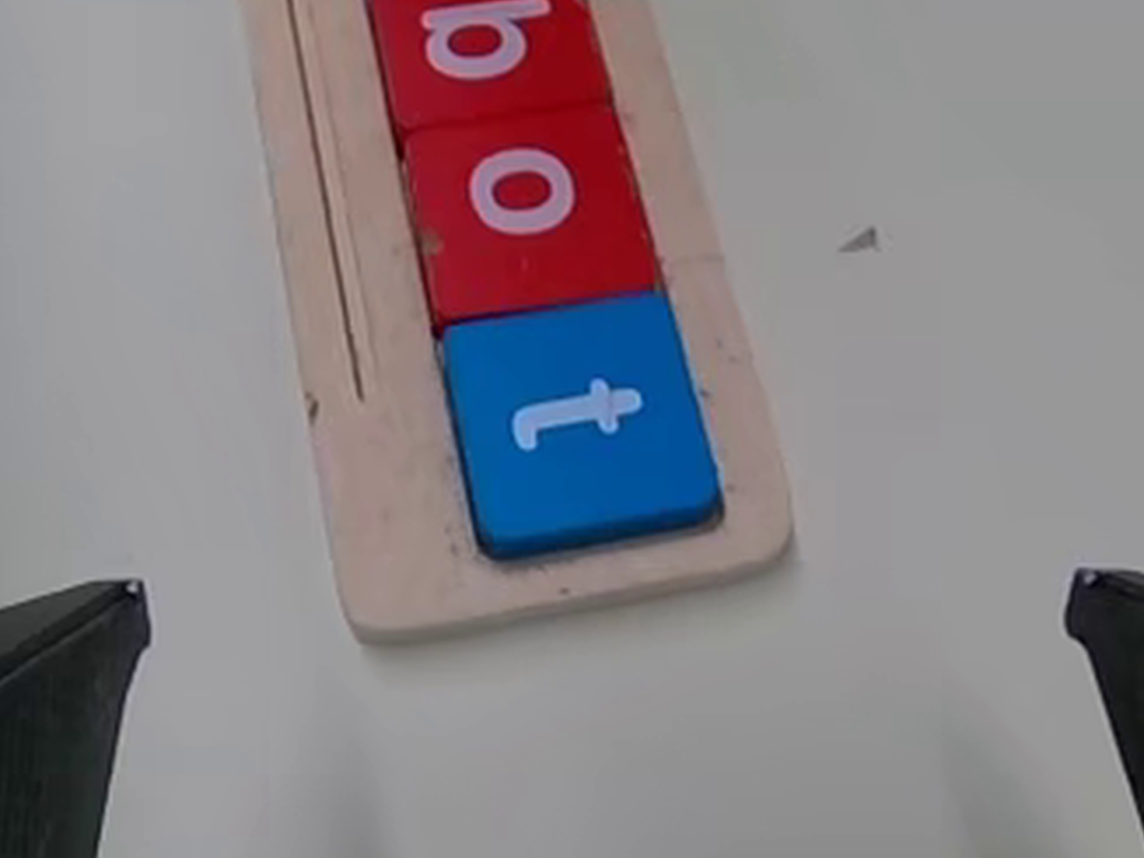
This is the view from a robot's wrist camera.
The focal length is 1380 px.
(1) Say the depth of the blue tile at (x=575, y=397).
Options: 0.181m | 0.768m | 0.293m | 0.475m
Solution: 0.181m
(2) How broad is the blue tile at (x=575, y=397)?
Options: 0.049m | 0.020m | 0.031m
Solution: 0.031m
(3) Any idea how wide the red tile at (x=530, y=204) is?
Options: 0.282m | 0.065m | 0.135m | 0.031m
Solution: 0.031m
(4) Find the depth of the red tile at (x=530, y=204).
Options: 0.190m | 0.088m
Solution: 0.190m
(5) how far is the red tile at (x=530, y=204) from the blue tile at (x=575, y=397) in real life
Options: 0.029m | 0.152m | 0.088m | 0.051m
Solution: 0.029m
